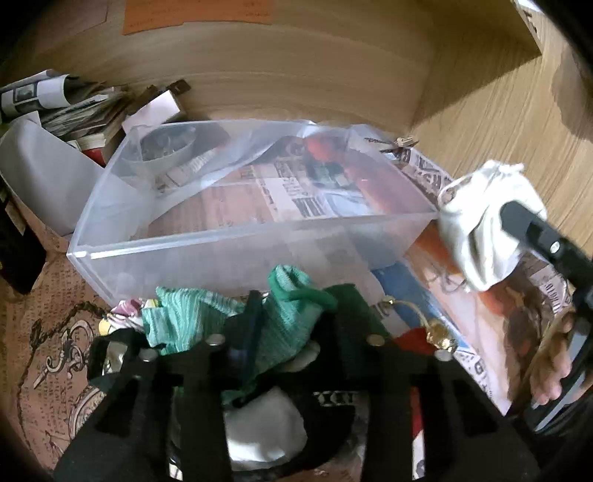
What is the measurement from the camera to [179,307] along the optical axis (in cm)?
10.4

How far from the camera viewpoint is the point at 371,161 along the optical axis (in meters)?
0.227

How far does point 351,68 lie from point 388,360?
15.15 inches

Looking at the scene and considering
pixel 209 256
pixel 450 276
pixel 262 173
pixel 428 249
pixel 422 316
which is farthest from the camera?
pixel 262 173

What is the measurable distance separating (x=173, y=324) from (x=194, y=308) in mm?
16

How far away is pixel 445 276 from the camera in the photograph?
20.3 cm

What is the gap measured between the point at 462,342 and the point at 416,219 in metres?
0.119

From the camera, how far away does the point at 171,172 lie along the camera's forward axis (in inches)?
8.90

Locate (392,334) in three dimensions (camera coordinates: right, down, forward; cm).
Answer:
(7.5, 7.4, 15.5)

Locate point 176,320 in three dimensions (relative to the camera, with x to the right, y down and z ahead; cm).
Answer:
(-6.2, 4.2, 10.1)

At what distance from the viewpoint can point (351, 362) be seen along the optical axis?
2.64 inches

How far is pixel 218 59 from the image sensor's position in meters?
0.221

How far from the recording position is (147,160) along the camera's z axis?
7.77 inches

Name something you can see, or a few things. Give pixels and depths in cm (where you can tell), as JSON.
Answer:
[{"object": "bunched green knitted cloth", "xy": [289, 319], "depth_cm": 9.8}, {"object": "clear plastic box", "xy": [252, 230]}, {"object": "pouch", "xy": [477, 230]}, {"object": "patterned cloth", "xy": [122, 315], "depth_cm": 10.7}]

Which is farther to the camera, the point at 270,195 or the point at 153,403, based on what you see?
the point at 270,195

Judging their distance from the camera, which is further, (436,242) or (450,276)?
(436,242)

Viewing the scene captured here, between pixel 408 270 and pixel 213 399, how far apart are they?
0.206 metres

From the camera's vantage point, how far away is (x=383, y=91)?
0.322m
